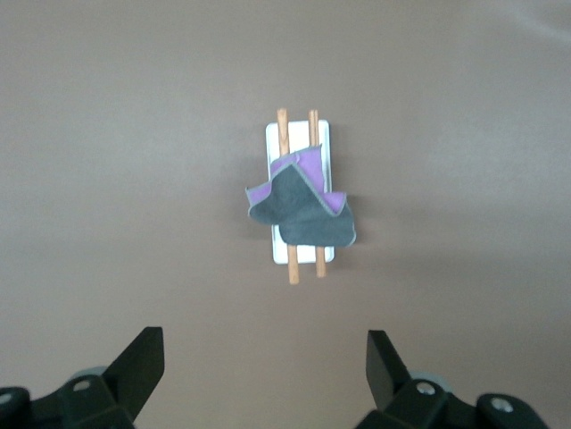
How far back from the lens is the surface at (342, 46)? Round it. 23 inches.
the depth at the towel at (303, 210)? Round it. 18 inches.
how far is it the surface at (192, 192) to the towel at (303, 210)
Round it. 10 inches.
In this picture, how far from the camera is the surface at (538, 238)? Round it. 23 inches.
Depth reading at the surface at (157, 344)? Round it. 6 inches.
